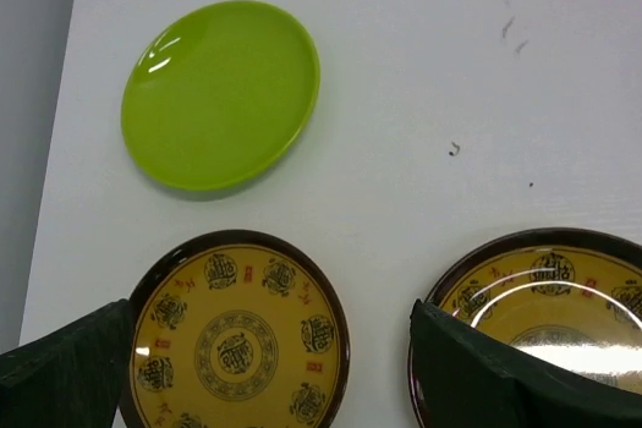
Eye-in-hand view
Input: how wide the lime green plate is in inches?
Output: 6.0
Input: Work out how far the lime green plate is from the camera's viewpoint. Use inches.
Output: 13.8
